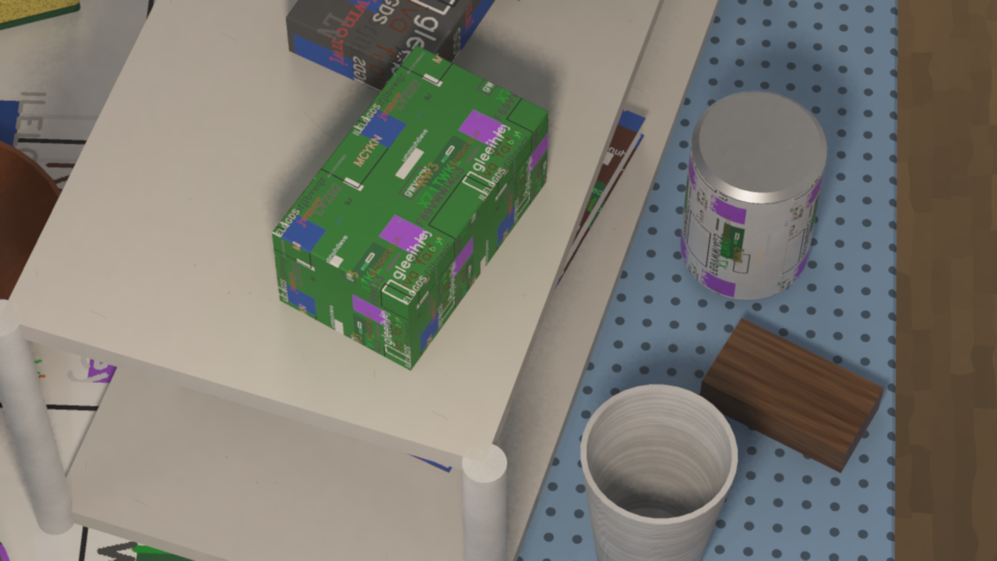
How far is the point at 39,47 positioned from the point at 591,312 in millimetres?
381

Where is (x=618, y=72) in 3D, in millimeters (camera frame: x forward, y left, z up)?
(1445, -61, 105)

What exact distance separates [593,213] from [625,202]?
0.077ft

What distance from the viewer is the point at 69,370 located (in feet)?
5.25

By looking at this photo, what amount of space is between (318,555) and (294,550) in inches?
0.51

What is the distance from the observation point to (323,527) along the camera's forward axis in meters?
1.53

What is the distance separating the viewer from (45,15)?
5.647ft

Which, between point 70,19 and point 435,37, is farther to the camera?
point 70,19

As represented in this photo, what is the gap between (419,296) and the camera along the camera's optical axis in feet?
4.30

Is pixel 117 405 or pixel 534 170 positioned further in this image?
pixel 117 405

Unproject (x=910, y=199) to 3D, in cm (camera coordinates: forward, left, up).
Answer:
(265.1, -38.4, 7.5)

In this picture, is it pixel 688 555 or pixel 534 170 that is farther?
pixel 688 555

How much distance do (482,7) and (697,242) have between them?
22.2 centimetres

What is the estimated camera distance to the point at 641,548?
4.785 feet

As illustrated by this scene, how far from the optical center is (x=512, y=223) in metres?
1.39

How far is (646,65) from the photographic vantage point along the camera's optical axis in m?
1.69

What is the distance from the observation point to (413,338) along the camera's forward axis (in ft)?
4.38
